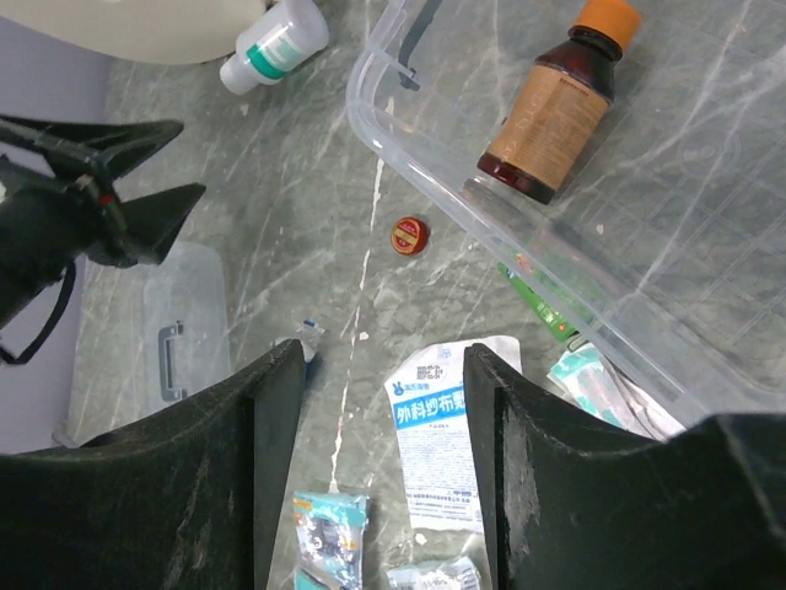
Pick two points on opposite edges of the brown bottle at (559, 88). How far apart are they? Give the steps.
Actual size ≈ 4.1 cm
Edges: (531, 73), (602, 113)
Size in pixels = √((602 − 531)² + (113 − 73)²) = 81 px
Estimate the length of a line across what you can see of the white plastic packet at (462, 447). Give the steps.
Actual size ≈ 10.9 cm
Edges: (448, 344), (475, 531)
Size in pixels = √((475 − 448)² + (531 − 344)²) = 189 px
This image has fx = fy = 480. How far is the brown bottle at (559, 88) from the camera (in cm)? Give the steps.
Distance = focal length × actual size ÷ size in pixels = 480 × 4.1 ÷ 81 = 24.3 cm
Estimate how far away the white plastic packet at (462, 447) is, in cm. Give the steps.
Distance = focal length × actual size ÷ size in pixels = 480 × 10.9 ÷ 189 = 27.7 cm
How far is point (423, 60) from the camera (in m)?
0.34
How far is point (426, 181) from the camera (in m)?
0.18
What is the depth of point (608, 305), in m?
0.24
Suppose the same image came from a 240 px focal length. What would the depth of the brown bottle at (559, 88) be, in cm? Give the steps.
Distance = focal length × actual size ÷ size in pixels = 240 × 4.1 ÷ 81 = 12.1 cm
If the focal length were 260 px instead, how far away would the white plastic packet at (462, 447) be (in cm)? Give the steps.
Distance = focal length × actual size ÷ size in pixels = 260 × 10.9 ÷ 189 = 15.0 cm
